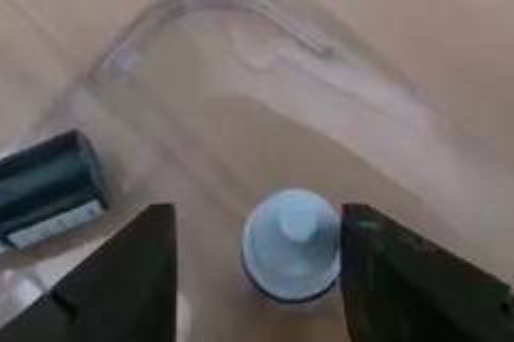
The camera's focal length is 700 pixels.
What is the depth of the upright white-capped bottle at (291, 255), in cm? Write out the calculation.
True size: about 2.0 cm
Opposite edges: (291, 188), (291, 302)
Size in pixels = 302 - 188 = 114 px
Depth = focal length * true size / size in pixels = 700 * 2.0 / 114 = 12.3 cm
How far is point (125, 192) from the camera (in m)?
0.163
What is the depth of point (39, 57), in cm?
17.7
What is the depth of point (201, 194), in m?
0.162
